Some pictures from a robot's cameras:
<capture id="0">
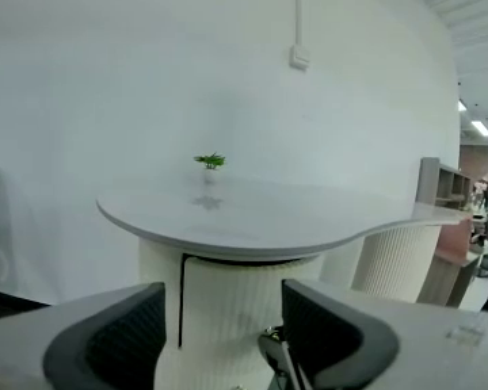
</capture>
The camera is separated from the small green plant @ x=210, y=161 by 24.6 inches.
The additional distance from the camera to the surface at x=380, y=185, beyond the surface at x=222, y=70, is 14.8 inches.
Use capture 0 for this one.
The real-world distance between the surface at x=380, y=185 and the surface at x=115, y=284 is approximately 56.5 inches.
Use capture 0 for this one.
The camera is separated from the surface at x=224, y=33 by 26.8 inches.
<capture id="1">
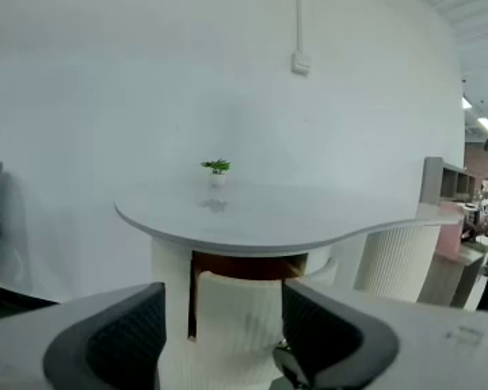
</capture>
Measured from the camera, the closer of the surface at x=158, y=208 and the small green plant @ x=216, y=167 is the surface at x=158, y=208.
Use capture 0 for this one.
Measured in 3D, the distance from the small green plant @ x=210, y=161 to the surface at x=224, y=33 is 21.9 inches.
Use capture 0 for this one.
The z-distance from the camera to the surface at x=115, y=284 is 28.6 inches.
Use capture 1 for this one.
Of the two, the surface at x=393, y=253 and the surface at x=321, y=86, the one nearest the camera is the surface at x=393, y=253.
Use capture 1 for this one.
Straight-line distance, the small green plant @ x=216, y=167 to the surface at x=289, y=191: 11.2 inches.
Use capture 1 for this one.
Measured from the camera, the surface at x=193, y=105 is 29.1 inches away.
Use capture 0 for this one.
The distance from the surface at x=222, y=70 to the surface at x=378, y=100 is 35.3 inches.
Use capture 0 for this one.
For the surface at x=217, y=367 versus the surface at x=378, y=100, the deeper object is the surface at x=378, y=100.
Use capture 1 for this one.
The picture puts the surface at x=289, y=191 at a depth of 29.7 inches.
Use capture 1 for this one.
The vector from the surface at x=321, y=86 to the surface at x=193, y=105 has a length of 24.5 inches.
